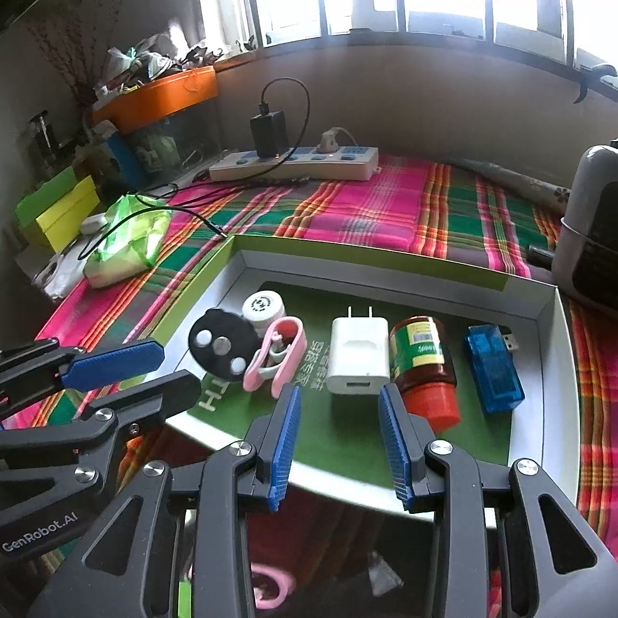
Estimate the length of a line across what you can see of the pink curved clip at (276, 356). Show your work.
Actual size ≈ 2.4 cm
Edges: (260, 348), (297, 368)
Size in the image = √((297 - 260)² + (368 - 348)²) = 42 px
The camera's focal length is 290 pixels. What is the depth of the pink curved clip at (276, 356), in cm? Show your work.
Depth = focal length × actual size / size in the image = 290 × 2.4 / 42 = 16.6 cm
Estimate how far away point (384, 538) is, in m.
0.108
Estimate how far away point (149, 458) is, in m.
0.137
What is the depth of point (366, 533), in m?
0.110
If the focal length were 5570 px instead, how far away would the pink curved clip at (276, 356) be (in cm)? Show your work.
Depth = focal length × actual size / size in the image = 5570 × 2.4 / 42 = 318.3 cm
